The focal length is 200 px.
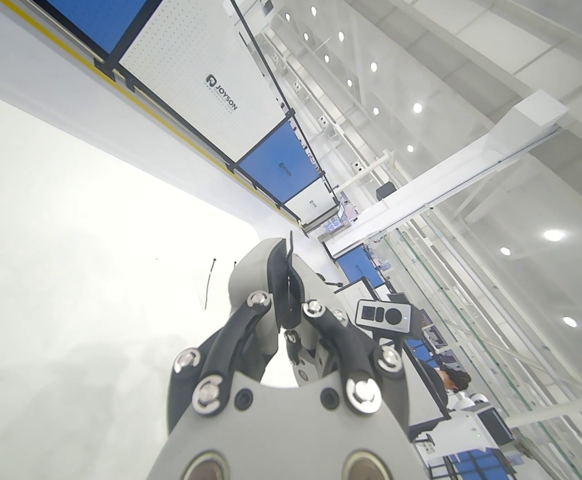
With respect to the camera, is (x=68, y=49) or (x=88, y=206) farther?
(x=68, y=49)

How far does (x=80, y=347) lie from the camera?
208 mm

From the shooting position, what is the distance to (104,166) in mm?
340

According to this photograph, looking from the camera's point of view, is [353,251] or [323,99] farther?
[323,99]

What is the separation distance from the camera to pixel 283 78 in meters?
5.070

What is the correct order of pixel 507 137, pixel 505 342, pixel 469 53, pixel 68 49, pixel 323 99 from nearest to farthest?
pixel 68 49 → pixel 507 137 → pixel 469 53 → pixel 505 342 → pixel 323 99

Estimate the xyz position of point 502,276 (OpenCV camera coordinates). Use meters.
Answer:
(3.913, 0.556, 3.663)

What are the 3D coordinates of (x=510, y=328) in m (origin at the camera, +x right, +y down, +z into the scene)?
(4.180, 1.540, 3.773)

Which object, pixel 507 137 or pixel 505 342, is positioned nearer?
pixel 507 137

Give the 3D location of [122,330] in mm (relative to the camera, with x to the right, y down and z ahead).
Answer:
(-200, 103, 246)

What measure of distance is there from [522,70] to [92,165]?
13.264 ft

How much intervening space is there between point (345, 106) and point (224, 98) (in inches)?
185.40

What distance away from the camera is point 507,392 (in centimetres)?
386.0

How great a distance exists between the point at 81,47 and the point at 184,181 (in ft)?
3.358

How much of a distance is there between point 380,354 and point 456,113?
4.566 m

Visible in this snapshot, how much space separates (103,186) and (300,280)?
0.386 m

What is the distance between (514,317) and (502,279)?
695 millimetres

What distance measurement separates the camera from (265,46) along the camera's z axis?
4.844m

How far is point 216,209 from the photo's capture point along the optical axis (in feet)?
1.882

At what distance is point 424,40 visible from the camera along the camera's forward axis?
3220mm

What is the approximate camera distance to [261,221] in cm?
216.9

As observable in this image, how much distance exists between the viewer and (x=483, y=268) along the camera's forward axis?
3.809 m

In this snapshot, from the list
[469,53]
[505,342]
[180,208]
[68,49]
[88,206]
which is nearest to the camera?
[88,206]
